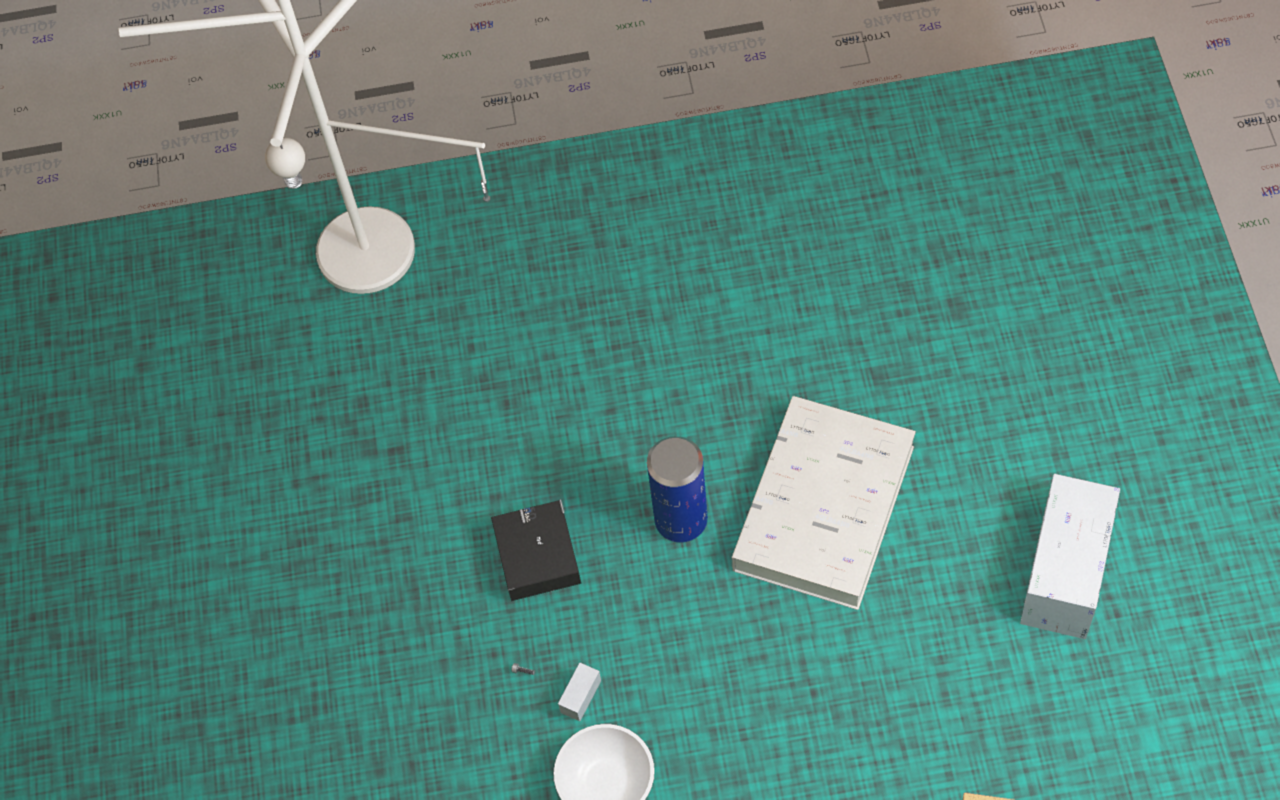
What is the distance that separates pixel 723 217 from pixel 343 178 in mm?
411

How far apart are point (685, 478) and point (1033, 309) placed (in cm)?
45.7

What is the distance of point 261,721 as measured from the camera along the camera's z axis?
2007 mm

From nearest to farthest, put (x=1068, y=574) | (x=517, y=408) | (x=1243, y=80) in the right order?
(x=1068, y=574)
(x=517, y=408)
(x=1243, y=80)

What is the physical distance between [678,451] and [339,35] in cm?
147.9

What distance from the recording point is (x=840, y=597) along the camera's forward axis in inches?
79.45

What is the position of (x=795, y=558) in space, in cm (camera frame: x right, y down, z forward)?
(15.0, 15.3, 201.7)

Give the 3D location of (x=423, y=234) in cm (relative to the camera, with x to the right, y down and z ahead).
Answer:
(-23.4, -17.9, 226.3)

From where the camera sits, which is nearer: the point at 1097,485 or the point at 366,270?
the point at 1097,485

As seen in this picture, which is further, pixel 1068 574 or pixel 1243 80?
pixel 1243 80

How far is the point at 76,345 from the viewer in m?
2.223

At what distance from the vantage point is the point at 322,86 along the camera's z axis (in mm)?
3175

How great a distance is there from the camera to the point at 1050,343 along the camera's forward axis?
2.150 meters

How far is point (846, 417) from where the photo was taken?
6.846 feet

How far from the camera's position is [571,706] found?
1969 mm

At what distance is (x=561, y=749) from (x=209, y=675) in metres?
0.361

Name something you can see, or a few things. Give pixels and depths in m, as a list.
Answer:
- can (677, 489): 1.960 m
- block (579, 692): 1.975 m

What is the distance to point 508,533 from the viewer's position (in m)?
2.054
